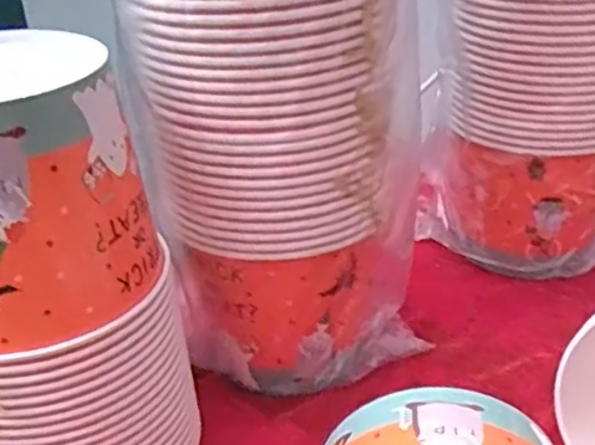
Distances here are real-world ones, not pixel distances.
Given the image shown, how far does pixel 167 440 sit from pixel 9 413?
11.2 cm

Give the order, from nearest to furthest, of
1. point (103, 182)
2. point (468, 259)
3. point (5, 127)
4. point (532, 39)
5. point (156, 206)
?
point (5, 127) < point (103, 182) < point (156, 206) < point (532, 39) < point (468, 259)

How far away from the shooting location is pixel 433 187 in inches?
29.23

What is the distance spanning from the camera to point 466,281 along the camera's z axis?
697mm

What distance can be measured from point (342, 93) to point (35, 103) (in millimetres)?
182

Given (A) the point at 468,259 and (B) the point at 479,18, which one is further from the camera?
(A) the point at 468,259

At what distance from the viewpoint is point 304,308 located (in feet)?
1.674

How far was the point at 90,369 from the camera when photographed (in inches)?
16.13

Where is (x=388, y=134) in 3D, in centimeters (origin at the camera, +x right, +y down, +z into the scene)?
(6.0, -5.8, 48.4)

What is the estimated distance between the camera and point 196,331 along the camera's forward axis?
1.829ft

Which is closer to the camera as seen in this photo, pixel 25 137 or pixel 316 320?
pixel 25 137

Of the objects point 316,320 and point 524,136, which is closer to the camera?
point 316,320

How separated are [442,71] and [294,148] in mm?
278

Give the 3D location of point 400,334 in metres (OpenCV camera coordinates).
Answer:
(0.084, 0.093, 0.589)

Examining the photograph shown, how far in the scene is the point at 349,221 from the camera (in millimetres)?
490

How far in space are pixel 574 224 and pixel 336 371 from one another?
0.268m

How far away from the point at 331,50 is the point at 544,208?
0.302 m

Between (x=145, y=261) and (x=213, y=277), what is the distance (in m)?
0.098

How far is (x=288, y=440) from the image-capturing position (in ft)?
1.636

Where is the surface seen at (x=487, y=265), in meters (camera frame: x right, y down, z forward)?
(0.185, 0.042, 0.706)

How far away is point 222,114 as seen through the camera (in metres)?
0.441

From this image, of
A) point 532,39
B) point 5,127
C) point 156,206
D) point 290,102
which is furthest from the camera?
point 532,39

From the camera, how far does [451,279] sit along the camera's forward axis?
70.6cm
